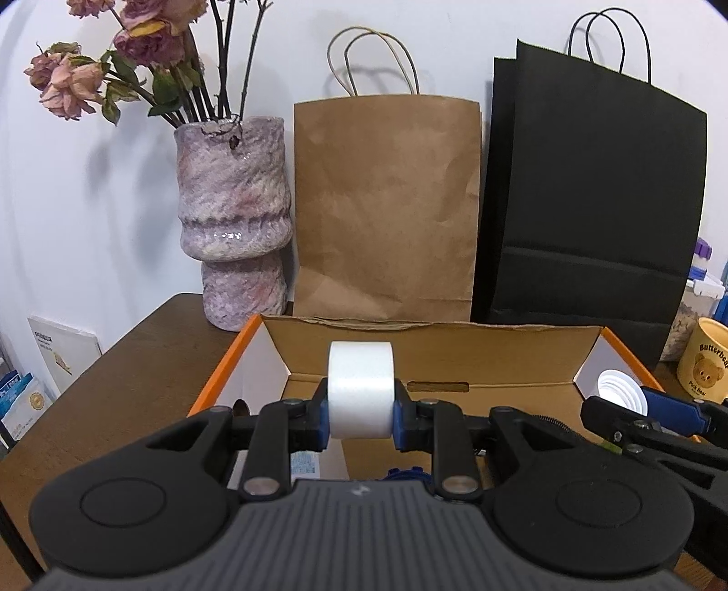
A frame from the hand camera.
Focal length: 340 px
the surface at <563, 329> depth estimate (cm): 27.3
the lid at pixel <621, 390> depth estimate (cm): 14.9
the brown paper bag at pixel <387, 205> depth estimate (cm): 33.9
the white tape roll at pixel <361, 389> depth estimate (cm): 12.5
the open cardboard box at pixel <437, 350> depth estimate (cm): 29.1
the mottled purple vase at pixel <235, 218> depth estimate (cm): 31.6
